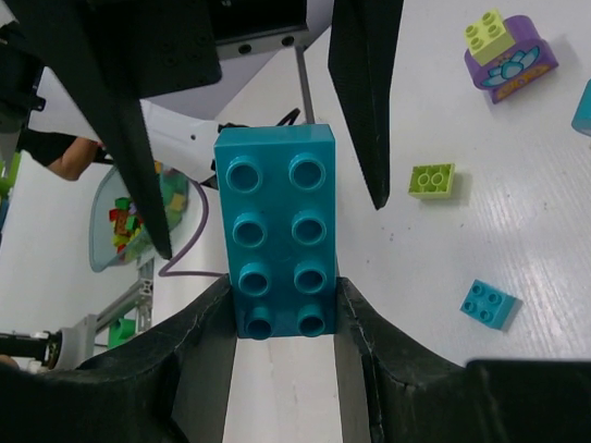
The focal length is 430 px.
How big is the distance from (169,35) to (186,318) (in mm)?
118

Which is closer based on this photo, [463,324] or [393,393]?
[393,393]

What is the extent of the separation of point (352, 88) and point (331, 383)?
0.398 m

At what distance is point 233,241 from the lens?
0.119m

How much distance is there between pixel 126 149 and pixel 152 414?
10.9 centimetres

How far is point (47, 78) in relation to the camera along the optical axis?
41.2cm

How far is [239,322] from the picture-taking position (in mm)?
132

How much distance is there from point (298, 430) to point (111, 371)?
0.488m

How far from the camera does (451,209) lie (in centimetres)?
42.7

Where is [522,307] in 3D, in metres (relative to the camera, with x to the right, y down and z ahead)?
(0.190, 0.072, 0.349)

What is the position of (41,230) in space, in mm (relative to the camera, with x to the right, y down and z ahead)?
(-1065, 37, 1796)

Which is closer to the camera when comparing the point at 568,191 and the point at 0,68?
the point at 568,191

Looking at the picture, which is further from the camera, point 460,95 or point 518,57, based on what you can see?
point 460,95

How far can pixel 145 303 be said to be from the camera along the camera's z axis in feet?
3.036

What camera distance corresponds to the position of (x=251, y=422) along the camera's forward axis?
576mm

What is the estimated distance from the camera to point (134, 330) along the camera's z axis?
944mm

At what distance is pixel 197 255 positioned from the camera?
32.14 inches

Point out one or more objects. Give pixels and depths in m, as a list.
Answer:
- brick [275,226]: 0.118 m
